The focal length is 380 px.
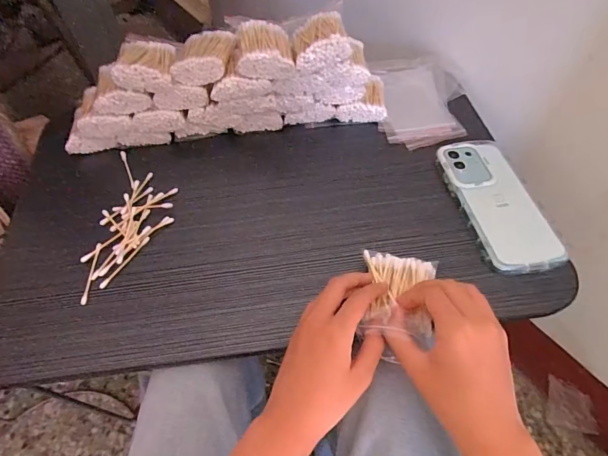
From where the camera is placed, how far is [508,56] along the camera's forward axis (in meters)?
0.506

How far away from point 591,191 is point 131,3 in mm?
1798

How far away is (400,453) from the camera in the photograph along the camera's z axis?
0.317m

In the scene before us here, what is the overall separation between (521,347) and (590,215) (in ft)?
1.142

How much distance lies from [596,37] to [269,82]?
13.69 inches

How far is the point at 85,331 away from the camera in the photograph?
0.355 metres

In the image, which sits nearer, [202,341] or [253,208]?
[202,341]

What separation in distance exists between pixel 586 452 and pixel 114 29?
56.72 inches

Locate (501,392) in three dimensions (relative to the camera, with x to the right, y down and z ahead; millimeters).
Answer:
(134, 112, 270)

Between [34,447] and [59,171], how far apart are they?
59.7 cm

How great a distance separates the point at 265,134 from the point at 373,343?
11.93 inches

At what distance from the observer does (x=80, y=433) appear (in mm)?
741

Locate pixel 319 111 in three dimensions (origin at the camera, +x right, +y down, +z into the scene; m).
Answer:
(0.018, -0.150, 0.491)

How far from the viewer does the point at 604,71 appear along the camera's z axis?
1.396 ft

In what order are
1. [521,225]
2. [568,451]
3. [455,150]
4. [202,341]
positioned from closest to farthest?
[202,341]
[521,225]
[455,150]
[568,451]

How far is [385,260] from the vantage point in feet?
1.224

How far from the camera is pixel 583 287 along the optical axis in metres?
0.576

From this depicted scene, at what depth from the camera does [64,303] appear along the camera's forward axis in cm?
36.5

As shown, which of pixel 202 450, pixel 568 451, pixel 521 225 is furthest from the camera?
pixel 568 451

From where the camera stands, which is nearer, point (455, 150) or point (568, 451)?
point (455, 150)

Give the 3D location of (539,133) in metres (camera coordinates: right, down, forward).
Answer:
(0.299, -0.120, 0.507)

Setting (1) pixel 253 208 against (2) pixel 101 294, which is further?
(1) pixel 253 208

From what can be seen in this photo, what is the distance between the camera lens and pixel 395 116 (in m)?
0.498
